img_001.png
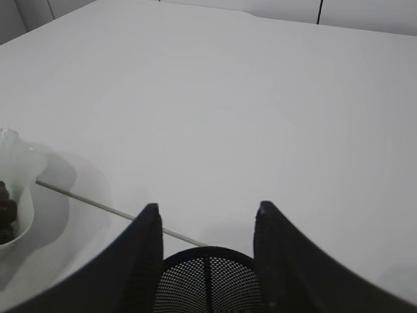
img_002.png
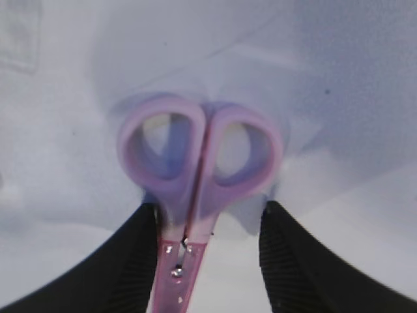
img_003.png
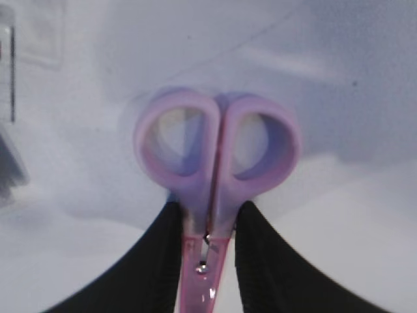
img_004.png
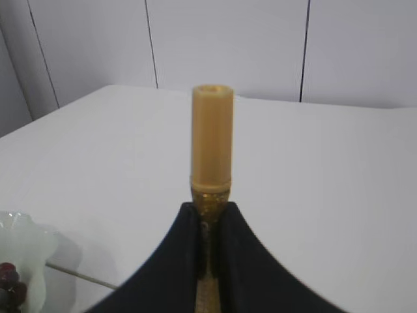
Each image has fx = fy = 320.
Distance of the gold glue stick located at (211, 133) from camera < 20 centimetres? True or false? True.
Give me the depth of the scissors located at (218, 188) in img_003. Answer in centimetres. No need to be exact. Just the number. 11
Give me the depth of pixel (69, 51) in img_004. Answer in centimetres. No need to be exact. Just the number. 102
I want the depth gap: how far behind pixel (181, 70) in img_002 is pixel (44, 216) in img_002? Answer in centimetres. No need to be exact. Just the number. 2
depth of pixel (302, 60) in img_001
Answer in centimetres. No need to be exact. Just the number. 57
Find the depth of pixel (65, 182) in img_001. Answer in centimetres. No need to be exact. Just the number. 37
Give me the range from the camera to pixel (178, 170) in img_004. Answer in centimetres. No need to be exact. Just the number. 54
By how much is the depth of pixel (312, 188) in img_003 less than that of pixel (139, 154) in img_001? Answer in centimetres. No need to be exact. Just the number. 28
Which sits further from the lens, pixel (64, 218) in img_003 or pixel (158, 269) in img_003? pixel (64, 218) in img_003
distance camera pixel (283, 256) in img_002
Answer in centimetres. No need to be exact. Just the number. 9
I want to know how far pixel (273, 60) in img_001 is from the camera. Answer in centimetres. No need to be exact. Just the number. 57
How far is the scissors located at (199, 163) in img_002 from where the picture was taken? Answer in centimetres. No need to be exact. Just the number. 11
